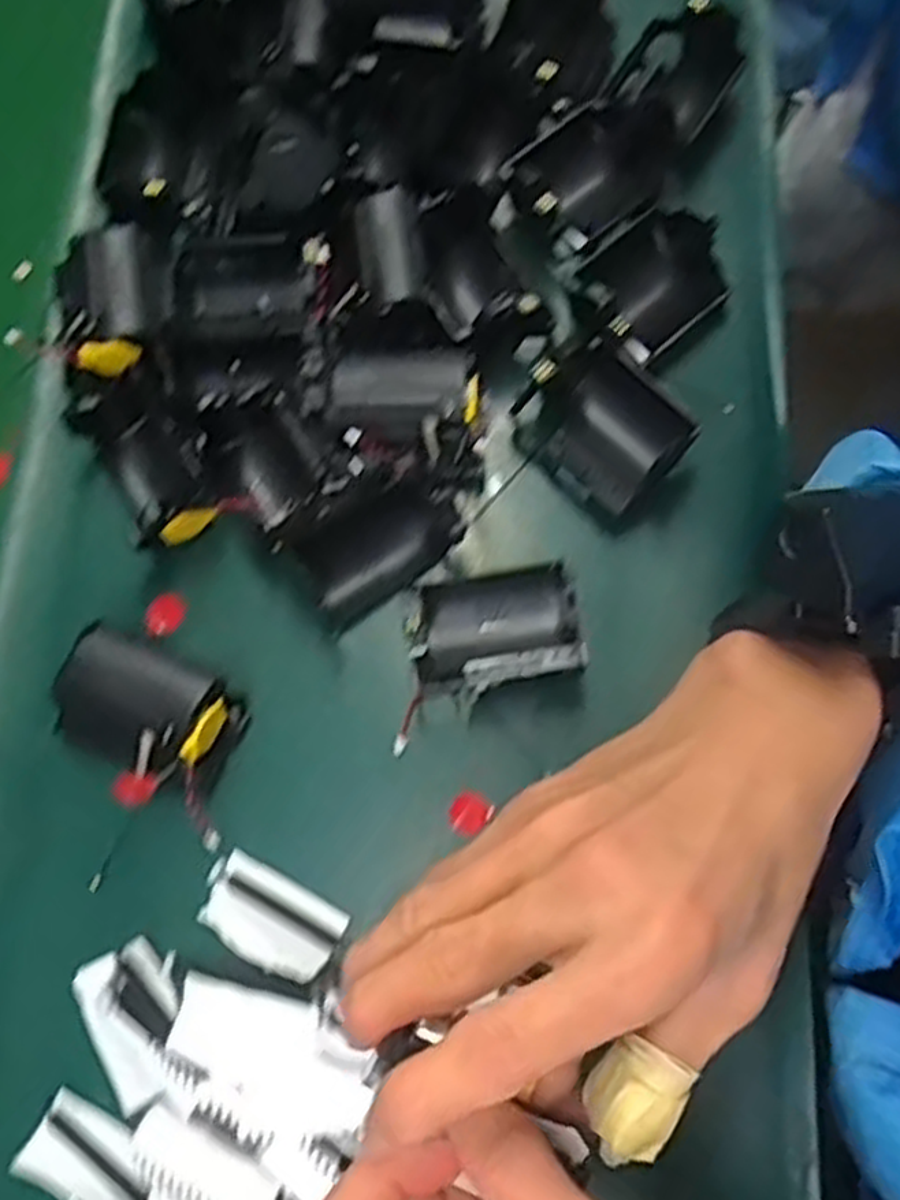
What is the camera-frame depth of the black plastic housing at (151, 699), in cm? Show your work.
Opposite edges: (60, 667), (232, 753)
Actual span across the line of sight ≈ 8.0 cm
Span in the image = √((232 - 60)² + (753 - 667)²) = 192 px
Focal length ≈ 960 px
Depth = focal length × actual span / span in the image = 960 × 8.0 / 192 = 40.0 cm
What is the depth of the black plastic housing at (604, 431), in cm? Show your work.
Opposite edges: (535, 366), (657, 483)
Actual span across the line of sight ≈ 7.8 cm
Span in the image = √((657 - 535)² + (483 - 366)²) = 169 px
Depth = focal length × actual span / span in the image = 960 × 7.8 / 169 = 44.3 cm
